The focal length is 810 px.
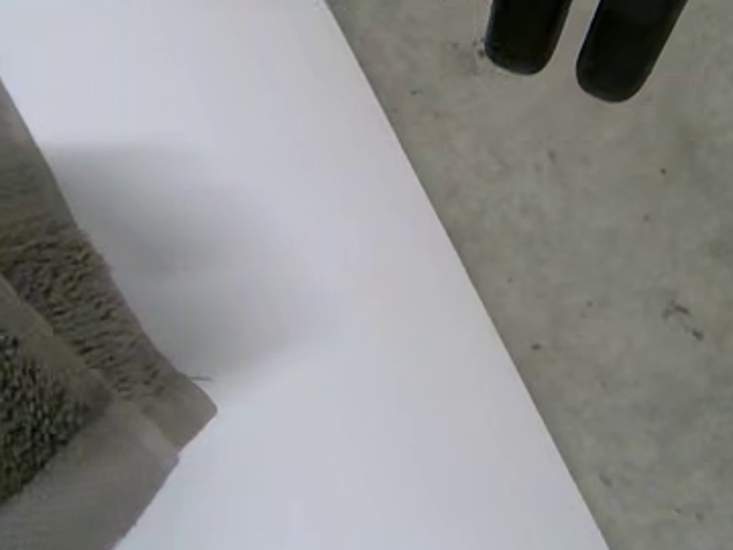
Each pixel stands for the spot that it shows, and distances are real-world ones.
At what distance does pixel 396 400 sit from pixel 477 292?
19.0cm

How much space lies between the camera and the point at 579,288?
0.53 m

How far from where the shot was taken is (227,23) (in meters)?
0.40

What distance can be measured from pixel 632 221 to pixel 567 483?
171 millimetres

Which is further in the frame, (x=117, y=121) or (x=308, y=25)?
(x=308, y=25)

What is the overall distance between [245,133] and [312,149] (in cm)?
6.1

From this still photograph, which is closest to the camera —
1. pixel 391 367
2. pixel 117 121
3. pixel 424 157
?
pixel 117 121

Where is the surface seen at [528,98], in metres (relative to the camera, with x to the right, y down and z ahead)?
(0.103, -0.114, 0.519)

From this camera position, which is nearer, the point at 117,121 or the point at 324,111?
the point at 117,121

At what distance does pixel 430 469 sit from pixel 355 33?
1.044 ft

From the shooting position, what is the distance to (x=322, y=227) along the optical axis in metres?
0.39

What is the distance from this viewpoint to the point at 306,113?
0.44 m

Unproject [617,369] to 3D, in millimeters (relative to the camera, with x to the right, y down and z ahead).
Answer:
(158, 59, 524)

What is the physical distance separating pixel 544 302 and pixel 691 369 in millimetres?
95

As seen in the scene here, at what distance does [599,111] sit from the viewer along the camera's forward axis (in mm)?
505

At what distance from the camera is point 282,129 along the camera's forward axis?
403mm

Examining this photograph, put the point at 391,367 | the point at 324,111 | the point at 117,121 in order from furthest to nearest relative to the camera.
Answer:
the point at 324,111, the point at 391,367, the point at 117,121

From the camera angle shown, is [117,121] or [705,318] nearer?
[117,121]

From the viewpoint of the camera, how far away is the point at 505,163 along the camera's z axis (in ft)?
1.74

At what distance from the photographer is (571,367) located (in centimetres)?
53.5

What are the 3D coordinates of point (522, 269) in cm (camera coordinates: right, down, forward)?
(10.1, -0.4, 53.8)

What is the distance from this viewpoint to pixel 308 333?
0.34 metres

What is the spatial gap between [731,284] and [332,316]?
264 mm
